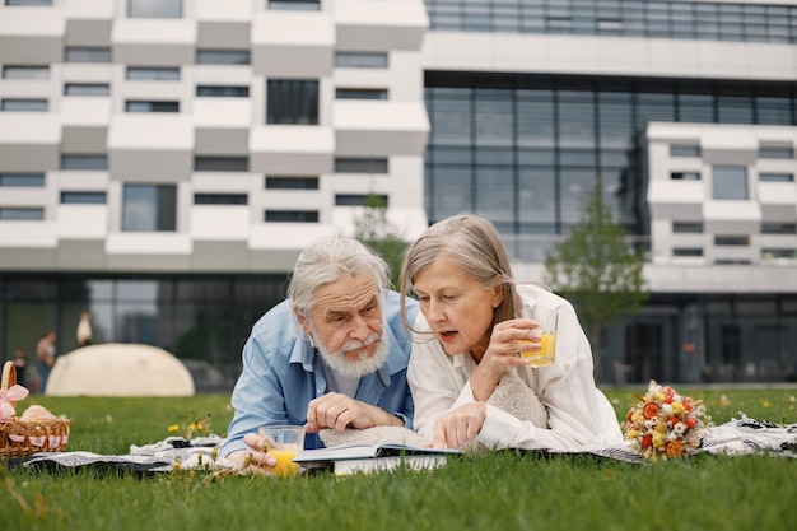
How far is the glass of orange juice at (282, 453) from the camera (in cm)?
386.5
